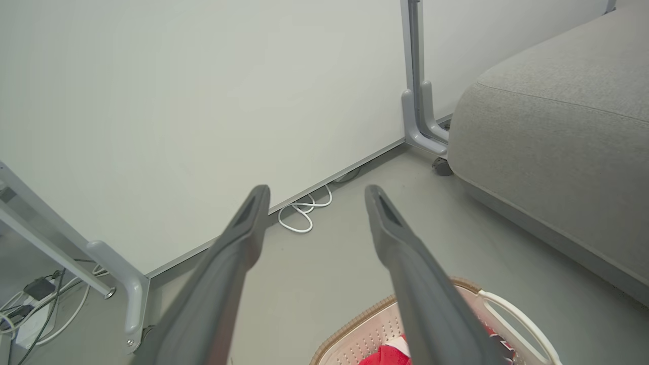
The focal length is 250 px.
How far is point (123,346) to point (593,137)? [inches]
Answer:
41.7 in
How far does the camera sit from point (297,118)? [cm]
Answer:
66.5 cm
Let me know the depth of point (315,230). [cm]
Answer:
74.5 cm
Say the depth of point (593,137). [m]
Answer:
0.327 m
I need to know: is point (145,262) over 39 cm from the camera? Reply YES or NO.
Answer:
YES
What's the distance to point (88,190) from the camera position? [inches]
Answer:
20.9 in
